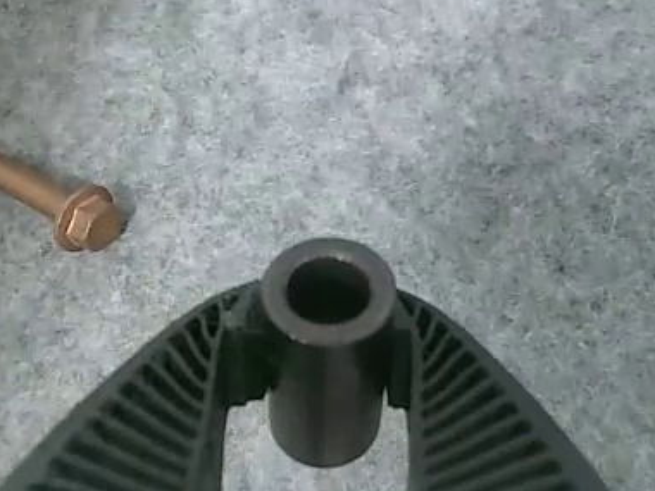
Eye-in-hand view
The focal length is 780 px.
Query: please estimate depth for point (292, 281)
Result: 108mm
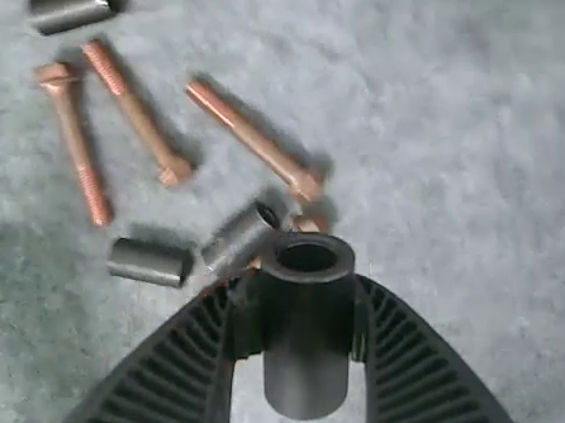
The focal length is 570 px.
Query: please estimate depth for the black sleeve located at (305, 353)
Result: 120mm
